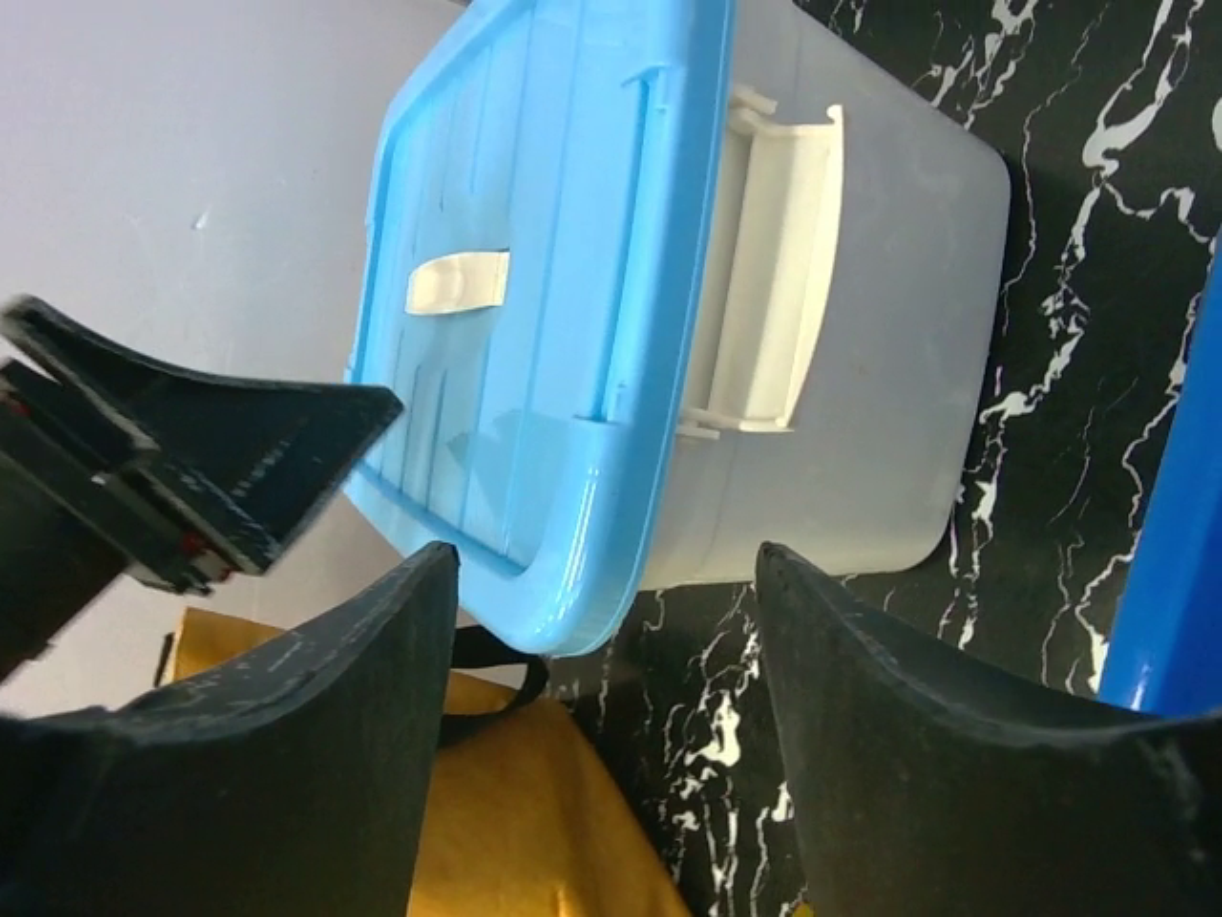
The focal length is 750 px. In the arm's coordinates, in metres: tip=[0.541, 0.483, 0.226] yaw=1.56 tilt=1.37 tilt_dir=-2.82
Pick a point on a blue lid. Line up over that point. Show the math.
Blue lid: pixel (554, 138)
Where the gripper would land: (1121, 619)
Error right in the image ≈ -0.051 m
Error up in the image ≈ 0.147 m
Image right, in the arm's axes = (cos(yaw), sin(yaw)) = (cos(1.56), sin(1.56)) = (0.011, 1.000)
Image up, in the arm's axes = (-sin(yaw), cos(yaw)) = (-1.000, 0.011)
Move = error right · image right + error up · image up = -0.051 · (0.011, 1.000) + 0.147 · (-1.000, 0.011) = (-0.148, -0.049) m
Target = tip + move = (0.541, 0.483) + (-0.148, -0.049) = (0.393, 0.434) m
Length of the move = √((-0.148)² + (-0.049)²) = 0.156 m
Lined up before the move (within 0.02 m)? 0.156 ≥ 0.02, so no
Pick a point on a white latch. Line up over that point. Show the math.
White latch: pixel (770, 258)
Where the gripper would land: (1121, 619)
Error right in the image ≈ -0.001 m
Error up in the image ≈ 0.089 m
Image right, in the arm's axes = (cos(yaw), sin(yaw)) = (cos(1.56), sin(1.56)) = (0.011, 1.000)
Image up, in the arm's axes = (-sin(yaw), cos(yaw)) = (-1.000, 0.011)
Move = error right · image right + error up · image up = -0.001 · (0.011, 1.000) + 0.089 · (-1.000, 0.011) = (-0.089, 0.000) m
Target = tip + move = (0.541, 0.483) + (-0.089, 0.000) = (0.452, 0.483) m
Length of the move = √((-0.089)² + 0.000²) = 0.089 m
Lined up before the move (within 0.02 m)? 0.089 ≥ 0.02, so no
